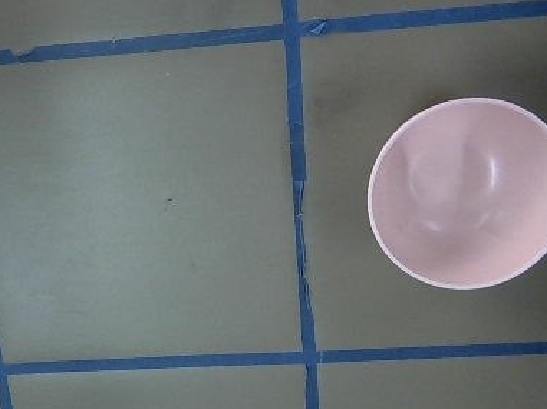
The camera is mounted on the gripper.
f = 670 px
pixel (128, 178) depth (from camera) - 46.4 centimeters.
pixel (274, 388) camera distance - 50.9 centimeters.
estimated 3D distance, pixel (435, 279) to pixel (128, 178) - 21.7 centimeters.
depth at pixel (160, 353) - 50.4 centimeters.
